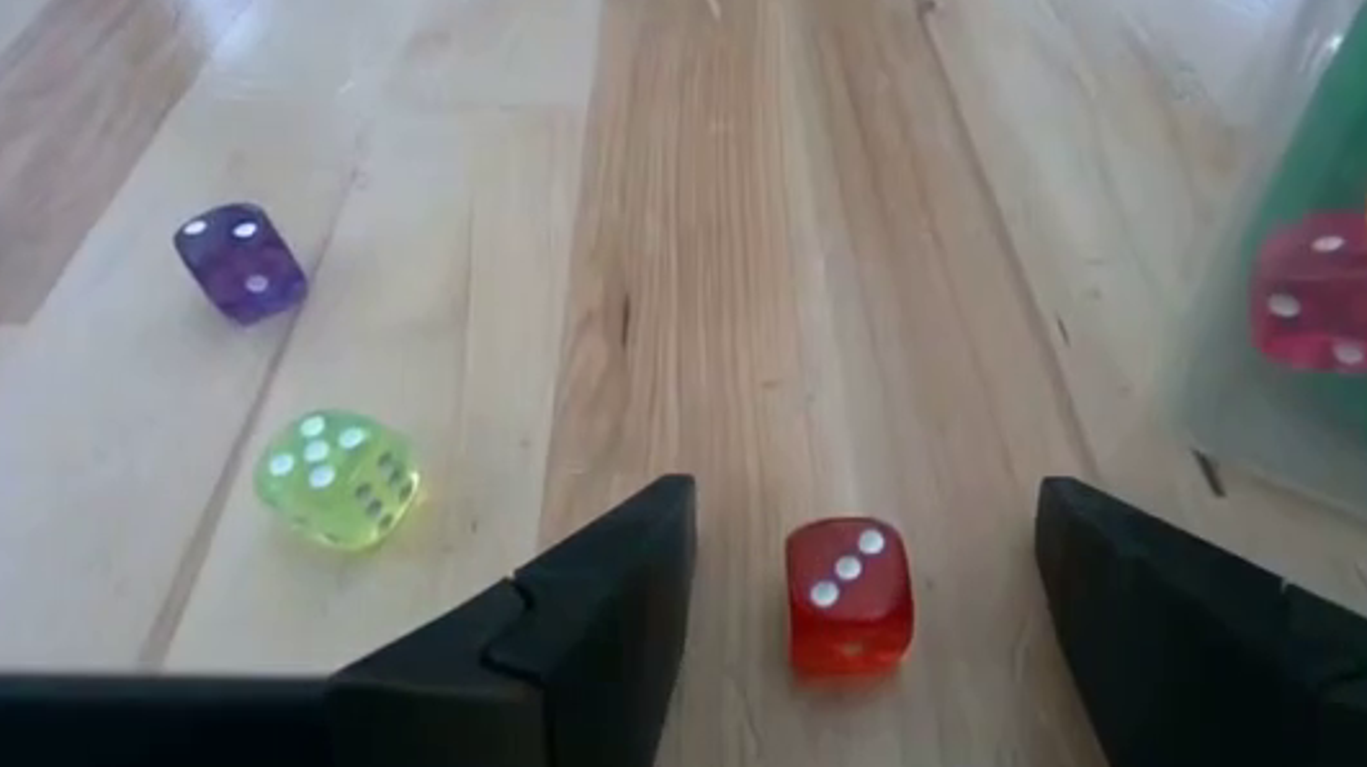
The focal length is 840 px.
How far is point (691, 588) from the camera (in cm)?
10.8
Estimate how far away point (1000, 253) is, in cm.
14.6
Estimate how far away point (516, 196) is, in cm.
15.8
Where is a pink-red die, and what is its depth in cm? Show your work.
Position in the image: (848, 557)
Edges: (845, 517), (854, 671)
Size in pixels = √((854 - 845)² + (671 - 517)²) = 154 px
Actual size ≈ 1.7 cm
Depth = focal length · actual size / size in pixels = 840 · 1.7 / 154 = 9.3 cm
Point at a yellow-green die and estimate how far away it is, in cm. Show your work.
Position in the image: (338, 480)
Edges: (273, 440), (405, 514)
Size in pixels = √((405 - 273)² + (514 - 440)²) = 151 px
Actual size ≈ 1.9 cm
Depth = focal length · actual size / size in pixels = 840 · 1.9 / 151 = 10.6 cm
